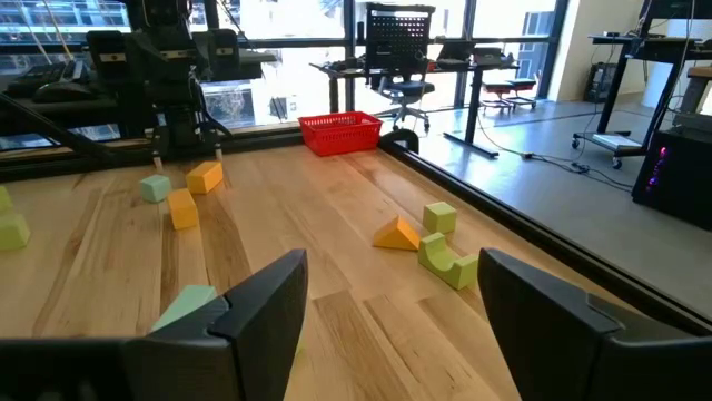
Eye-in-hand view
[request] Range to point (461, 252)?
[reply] 16.8in
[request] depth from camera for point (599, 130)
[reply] 142.7in
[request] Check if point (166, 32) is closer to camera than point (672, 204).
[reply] yes
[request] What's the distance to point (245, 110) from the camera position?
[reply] 141.3in
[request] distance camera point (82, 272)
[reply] 14.9in
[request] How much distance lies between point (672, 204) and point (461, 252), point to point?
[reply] 108.9in
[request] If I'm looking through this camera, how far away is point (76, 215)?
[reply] 19.1in
